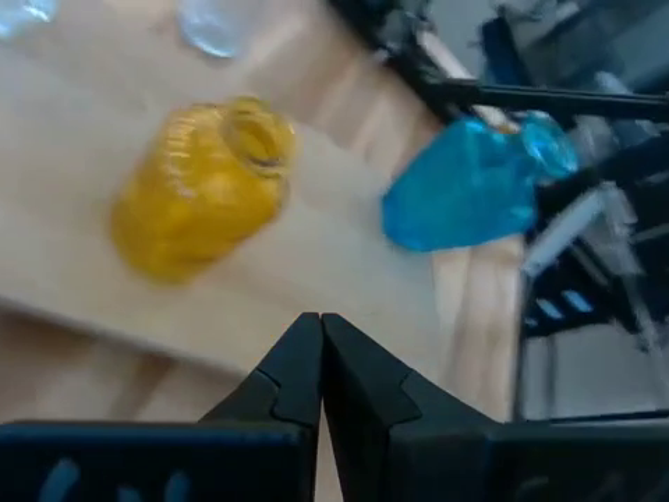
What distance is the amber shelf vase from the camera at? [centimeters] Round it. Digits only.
17

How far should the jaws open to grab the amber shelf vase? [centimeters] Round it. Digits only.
6

